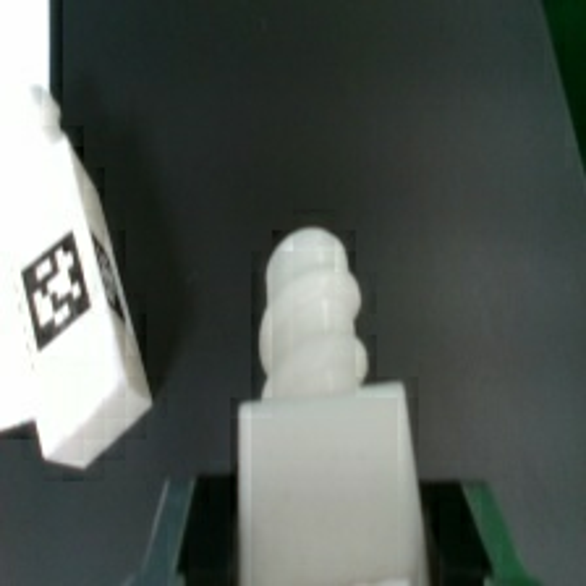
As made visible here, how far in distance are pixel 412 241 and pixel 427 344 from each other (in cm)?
2.7

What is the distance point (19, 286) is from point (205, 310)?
2.67 inches

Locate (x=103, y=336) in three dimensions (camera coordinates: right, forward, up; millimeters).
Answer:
(-69, 147, -10)

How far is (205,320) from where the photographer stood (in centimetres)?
18.0

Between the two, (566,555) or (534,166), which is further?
(534,166)

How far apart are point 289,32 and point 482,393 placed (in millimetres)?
132

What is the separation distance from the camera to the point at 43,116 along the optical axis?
0.171 m

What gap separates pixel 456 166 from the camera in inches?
7.80

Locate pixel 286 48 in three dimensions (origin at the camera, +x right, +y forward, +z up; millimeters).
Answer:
(-5, 206, 67)

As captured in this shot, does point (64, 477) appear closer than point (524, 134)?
Yes

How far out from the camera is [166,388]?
17.4cm

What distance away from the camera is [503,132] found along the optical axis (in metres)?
0.202

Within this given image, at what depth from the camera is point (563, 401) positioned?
0.592ft

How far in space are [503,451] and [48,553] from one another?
186 mm

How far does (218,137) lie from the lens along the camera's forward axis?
0.196m

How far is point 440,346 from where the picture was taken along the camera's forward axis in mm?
182

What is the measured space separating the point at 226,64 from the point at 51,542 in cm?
13.9

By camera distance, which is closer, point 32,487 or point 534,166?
point 32,487

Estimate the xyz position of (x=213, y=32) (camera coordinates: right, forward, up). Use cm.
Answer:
(-4.2, 20.6, 7.2)

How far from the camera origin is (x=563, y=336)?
186 mm

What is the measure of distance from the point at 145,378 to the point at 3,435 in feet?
0.189
